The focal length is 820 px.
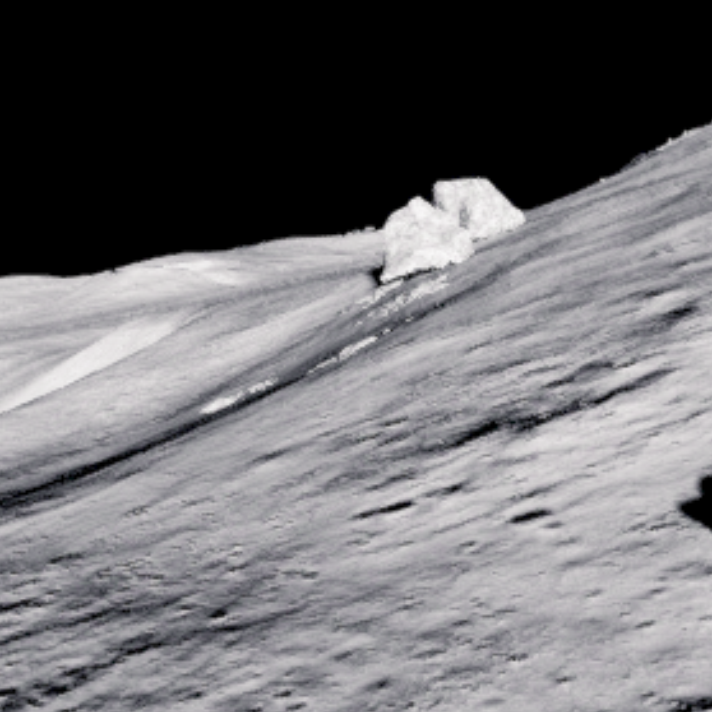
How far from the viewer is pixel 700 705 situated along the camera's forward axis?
34.6 feet

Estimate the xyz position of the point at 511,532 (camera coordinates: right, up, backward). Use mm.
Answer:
(2738, -3124, -16005)

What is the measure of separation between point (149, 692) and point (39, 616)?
6.07 meters

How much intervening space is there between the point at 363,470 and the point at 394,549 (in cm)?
493

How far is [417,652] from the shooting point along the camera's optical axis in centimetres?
1320

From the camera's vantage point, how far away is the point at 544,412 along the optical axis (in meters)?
21.3

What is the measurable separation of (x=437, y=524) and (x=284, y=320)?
55829 mm

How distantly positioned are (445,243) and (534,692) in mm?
52236

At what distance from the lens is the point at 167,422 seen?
5080 centimetres

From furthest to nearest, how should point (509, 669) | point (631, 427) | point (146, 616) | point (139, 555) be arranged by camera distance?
point (139, 555) → point (631, 427) → point (146, 616) → point (509, 669)

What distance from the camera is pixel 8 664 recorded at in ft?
55.3

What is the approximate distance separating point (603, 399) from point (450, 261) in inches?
1605

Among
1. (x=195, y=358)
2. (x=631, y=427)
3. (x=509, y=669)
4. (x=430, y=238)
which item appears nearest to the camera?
(x=509, y=669)

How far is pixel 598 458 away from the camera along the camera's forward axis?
1791 centimetres

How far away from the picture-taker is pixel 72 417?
64794 mm

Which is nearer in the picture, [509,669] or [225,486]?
[509,669]

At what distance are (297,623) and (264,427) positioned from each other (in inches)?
583

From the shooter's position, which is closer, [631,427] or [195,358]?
[631,427]

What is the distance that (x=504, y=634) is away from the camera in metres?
13.0

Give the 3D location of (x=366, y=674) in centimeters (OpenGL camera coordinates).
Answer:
(5, -466, -1298)

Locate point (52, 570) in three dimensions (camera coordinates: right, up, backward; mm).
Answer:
(-8247, -5657, -22015)

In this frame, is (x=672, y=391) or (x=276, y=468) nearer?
(x=672, y=391)

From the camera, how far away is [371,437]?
24.0 m
